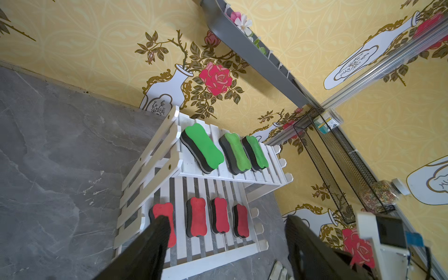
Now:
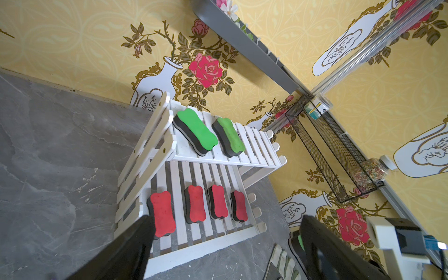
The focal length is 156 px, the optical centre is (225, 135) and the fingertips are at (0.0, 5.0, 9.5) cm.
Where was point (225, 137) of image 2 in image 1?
[231, 154]
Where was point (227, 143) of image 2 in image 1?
[233, 160]
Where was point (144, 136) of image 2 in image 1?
[151, 145]
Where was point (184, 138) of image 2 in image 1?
[190, 155]
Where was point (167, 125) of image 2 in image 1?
[174, 140]
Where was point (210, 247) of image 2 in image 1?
[209, 264]
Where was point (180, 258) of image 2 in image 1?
[178, 274]
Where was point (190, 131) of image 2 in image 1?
[197, 147]
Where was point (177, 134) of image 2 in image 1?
[184, 150]
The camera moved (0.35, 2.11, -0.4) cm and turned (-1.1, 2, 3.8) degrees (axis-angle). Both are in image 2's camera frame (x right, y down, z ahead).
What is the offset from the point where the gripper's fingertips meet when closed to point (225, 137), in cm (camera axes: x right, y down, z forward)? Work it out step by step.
Same point in image 1: (231, 154)
Lens distortion: small, but non-square pixels can throw off triangulation
Estimated depth ≈ 27.1 cm
Right of the camera = (x - centre x) × depth / focal length = (225 - 225) × 27.1 / 156 = 0.0 cm
Down from the camera = (y - centre y) × depth / focal length = (137 - 135) × 27.1 / 156 = 0.3 cm
Offset = (right, down, depth) - fingertips = (0.0, 0.3, 27.1) - (0.0, 5.0, 9.5) = (0.0, -4.7, 17.6) cm
Would closing now pinch that exact spot? no
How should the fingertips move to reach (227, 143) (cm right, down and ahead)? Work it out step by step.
Same point in image 1: (233, 160)
Lens distortion: small, but non-square pixels can throw off triangulation
Estimated depth ≈ 26.7 cm
Right of the camera ≈ 0.4 cm
Down from the camera ≈ 1.2 cm
Offset = (right, down, depth) - fingertips = (0.4, 1.2, 26.7) - (0.0, 5.0, 9.5) = (0.4, -3.8, 17.2) cm
Would closing now pinch that exact spot? no
